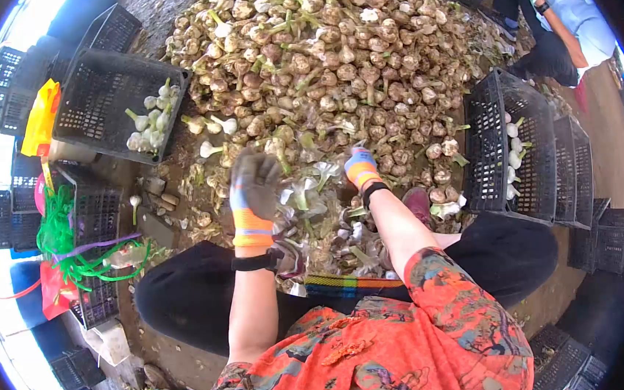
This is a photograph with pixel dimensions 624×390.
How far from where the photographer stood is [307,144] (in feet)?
2.089

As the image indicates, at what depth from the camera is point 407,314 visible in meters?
0.238

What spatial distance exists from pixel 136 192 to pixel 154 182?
4.02 inches

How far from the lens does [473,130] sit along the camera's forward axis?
600 millimetres

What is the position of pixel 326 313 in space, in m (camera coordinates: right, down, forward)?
(0.027, 0.207, 0.356)

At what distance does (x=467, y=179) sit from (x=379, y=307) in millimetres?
551

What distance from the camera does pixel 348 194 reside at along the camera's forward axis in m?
0.674

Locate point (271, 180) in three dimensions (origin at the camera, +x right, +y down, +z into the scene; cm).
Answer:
(-7.3, -2.6, 41.0)

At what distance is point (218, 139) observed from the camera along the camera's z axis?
70.0 cm

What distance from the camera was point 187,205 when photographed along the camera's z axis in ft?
2.255

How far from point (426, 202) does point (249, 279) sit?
53.2cm

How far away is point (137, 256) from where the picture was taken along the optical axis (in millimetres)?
624

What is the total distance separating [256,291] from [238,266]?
0.175 feet

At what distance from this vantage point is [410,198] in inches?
24.21

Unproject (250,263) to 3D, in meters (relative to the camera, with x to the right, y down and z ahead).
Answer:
(-0.097, 0.107, 0.334)

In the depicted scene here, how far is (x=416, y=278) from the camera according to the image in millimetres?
263

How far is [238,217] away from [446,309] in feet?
1.016
